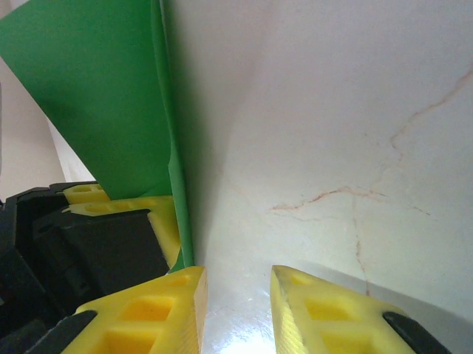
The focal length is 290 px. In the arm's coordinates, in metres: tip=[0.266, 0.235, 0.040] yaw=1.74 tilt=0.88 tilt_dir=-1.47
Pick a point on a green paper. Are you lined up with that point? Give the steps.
Green paper: pixel (89, 58)
Where the gripper would land if lowered vertically: (298, 245)
Error right in the picture ≈ -0.109 m
Error up in the picture ≈ 0.064 m
Picture right, in the arm's axes = (cos(yaw), sin(yaw)) = (cos(1.74), sin(1.74)) = (-0.168, 0.986)
Picture up, in the arm's axes = (-sin(yaw), cos(yaw)) = (-0.986, -0.168)
Move = error right × picture right + error up × picture up = -0.109 × (-0.168, 0.986) + 0.064 × (-0.986, -0.168) = (-0.045, -0.118) m
Goal = tip + move = (0.266, 0.235) + (-0.045, -0.118) = (0.221, 0.117) m
Length of the move = √((-0.045)² + (-0.118)²) = 0.126 m
Lined up (within 0.02 m)? 0.126 ≥ 0.02, so no
